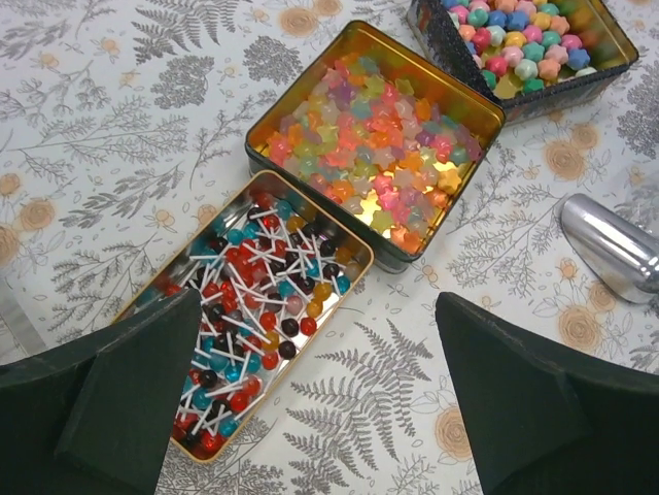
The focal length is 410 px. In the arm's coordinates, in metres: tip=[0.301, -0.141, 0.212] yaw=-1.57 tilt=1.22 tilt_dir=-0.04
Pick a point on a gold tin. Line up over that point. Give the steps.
Gold tin: at (266, 180)
Spot straight below the gripper: (295, 350)
Error right in the image ~ -0.028 m
Error up in the image ~ 0.131 m
Image right, in the arm's axes = (cos(yaw), sin(yaw)) = (cos(-1.57), sin(-1.57)) = (0.001, -1.000)
Image up, in the arm's axes = (-sin(yaw), cos(yaw)) = (1.000, 0.001)
Move = error right * image right + error up * image up = -0.028 * (0.001, -1.000) + 0.131 * (1.000, 0.001) = (0.131, 0.028) m
Target = tip + move = (0.301, -0.141) + (0.131, 0.028) = (0.432, -0.113) m
Distance to move = sqrt(0.131**2 + 0.028**2) = 0.134 m
Lined up before the move (within 0.02 m)? 0.134 >= 0.02, so no
